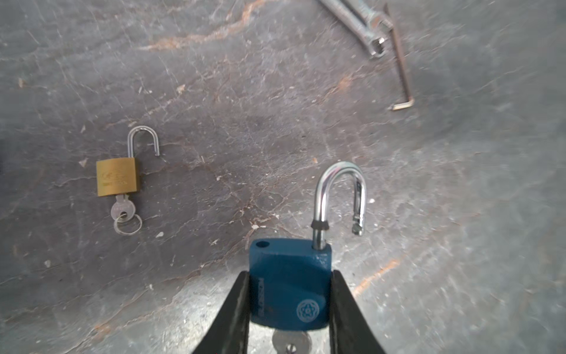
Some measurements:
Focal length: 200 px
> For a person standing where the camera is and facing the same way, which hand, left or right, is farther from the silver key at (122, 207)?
Right
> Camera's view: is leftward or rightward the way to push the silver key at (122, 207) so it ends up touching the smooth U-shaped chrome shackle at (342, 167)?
Rightward
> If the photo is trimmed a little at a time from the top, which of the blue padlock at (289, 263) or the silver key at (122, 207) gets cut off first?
The silver key
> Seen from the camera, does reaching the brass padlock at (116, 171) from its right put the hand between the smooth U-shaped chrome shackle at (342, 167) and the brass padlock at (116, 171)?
Yes
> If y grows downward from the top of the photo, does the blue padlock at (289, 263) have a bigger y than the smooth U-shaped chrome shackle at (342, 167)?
Yes
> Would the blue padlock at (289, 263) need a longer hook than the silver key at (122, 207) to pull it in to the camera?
No
